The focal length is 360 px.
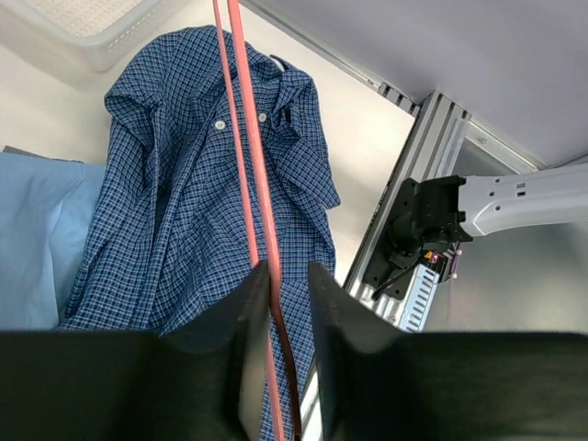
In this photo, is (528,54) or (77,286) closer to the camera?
(77,286)

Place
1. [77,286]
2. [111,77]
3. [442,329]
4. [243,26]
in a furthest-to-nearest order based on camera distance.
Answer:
[243,26] → [442,329] → [111,77] → [77,286]

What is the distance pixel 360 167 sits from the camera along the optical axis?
58.7 centimetres

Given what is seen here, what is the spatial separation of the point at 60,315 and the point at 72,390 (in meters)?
0.388

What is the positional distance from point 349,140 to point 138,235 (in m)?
0.365

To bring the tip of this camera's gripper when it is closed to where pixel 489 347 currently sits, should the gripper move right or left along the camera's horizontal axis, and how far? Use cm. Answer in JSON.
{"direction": "right", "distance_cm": 2.0}

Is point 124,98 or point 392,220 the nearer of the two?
point 124,98

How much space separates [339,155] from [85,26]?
1.376ft

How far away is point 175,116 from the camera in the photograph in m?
0.467

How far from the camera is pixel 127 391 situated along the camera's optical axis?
0.101ft

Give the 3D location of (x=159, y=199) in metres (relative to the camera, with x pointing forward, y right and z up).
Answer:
(0.418, -0.159, 0.028)

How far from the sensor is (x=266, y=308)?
116 millimetres

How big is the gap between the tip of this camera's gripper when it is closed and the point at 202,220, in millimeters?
291

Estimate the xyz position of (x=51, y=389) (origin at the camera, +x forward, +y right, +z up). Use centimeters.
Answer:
(3.1, -2.1, -1.4)

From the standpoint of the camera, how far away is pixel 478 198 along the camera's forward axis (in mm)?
415

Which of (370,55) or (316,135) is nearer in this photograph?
(316,135)

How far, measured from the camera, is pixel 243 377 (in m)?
0.065

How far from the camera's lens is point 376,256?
0.537 m

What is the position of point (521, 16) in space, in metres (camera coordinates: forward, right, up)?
(0.509, 0.325, 0.299)

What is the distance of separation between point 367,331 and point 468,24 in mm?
633

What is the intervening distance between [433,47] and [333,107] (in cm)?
20.2

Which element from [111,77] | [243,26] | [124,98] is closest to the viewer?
[124,98]

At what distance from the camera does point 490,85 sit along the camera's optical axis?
62.1cm

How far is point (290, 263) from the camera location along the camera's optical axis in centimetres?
49.3

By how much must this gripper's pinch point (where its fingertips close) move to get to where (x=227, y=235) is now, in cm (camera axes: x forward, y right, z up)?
(25.7, -7.5, 0.6)

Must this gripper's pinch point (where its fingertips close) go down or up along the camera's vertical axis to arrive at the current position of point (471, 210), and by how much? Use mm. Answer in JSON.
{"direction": "up", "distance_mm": 34}

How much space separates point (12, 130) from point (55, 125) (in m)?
0.048
